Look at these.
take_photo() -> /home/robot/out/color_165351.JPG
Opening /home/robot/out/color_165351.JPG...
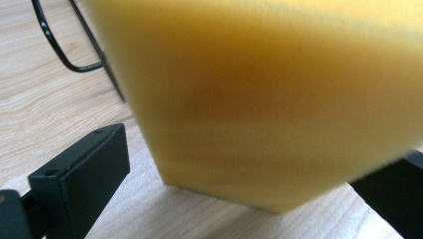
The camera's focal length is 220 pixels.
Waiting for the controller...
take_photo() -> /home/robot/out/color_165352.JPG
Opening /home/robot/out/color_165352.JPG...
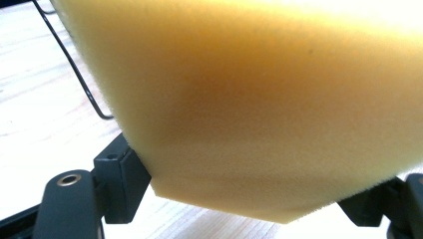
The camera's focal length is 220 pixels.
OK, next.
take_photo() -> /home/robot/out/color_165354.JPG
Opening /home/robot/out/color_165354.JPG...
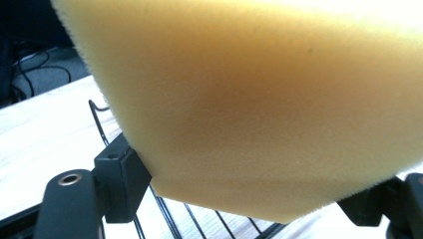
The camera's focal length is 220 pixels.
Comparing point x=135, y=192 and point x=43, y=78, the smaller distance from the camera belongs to point x=135, y=192.
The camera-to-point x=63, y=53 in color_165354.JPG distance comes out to 1.529 m.
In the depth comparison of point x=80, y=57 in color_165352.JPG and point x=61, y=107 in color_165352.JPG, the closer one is point x=61, y=107 in color_165352.JPG.
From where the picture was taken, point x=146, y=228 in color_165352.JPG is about 0.162 m away.
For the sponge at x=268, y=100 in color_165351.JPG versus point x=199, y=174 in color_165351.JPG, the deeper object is point x=199, y=174 in color_165351.JPG.
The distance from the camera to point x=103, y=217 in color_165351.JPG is 0.111 m.
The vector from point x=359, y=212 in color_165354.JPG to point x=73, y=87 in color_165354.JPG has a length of 0.354 m.
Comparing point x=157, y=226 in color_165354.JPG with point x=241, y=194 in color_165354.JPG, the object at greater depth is point x=157, y=226 in color_165354.JPG.
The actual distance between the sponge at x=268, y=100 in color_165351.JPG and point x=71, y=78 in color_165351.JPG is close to 0.162 m.
